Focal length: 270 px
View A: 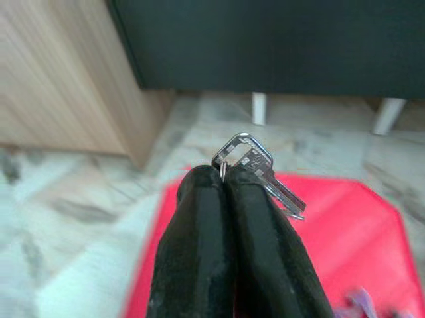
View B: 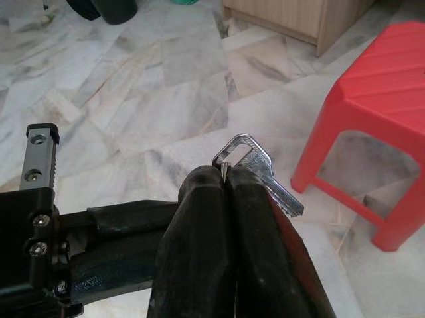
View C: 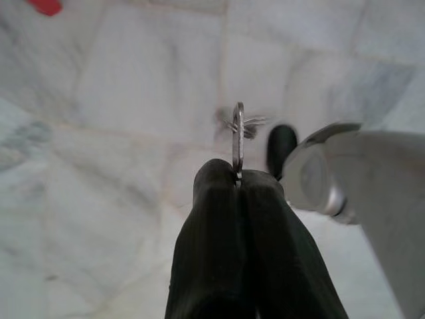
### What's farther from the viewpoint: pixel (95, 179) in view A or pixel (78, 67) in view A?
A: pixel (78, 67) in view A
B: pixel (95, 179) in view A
B

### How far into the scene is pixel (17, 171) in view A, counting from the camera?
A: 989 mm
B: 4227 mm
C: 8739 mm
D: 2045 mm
A

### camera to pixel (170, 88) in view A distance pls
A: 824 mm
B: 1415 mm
A

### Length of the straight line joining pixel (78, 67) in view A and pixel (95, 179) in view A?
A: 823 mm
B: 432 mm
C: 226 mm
B

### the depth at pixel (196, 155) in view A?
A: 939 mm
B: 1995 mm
A

